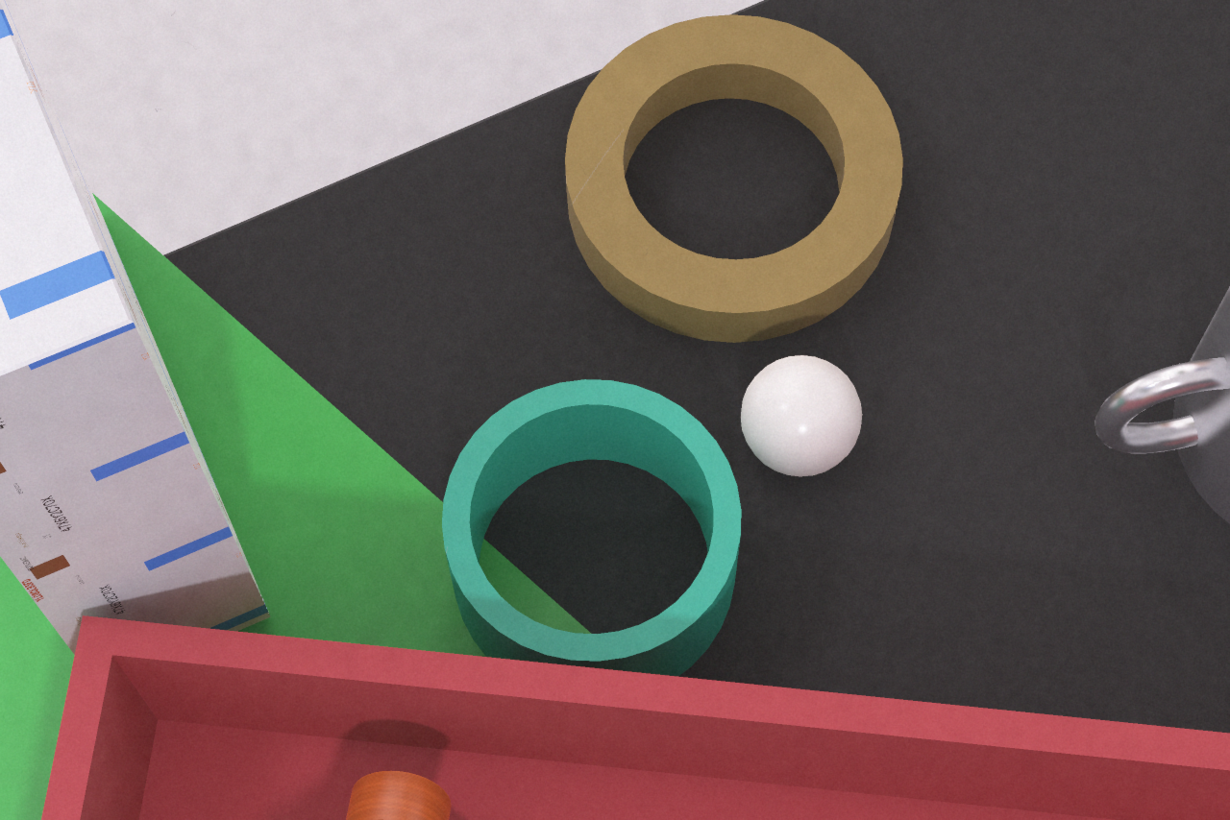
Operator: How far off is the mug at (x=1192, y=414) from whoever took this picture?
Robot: about 77.9 centimeters
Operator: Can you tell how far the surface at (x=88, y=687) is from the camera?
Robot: about 69.4 centimeters
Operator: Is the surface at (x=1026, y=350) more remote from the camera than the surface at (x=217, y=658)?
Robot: yes
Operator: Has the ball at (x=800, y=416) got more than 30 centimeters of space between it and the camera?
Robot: yes
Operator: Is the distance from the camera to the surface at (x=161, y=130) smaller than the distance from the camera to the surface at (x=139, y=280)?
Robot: no
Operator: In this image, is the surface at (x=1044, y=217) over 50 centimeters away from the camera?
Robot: yes
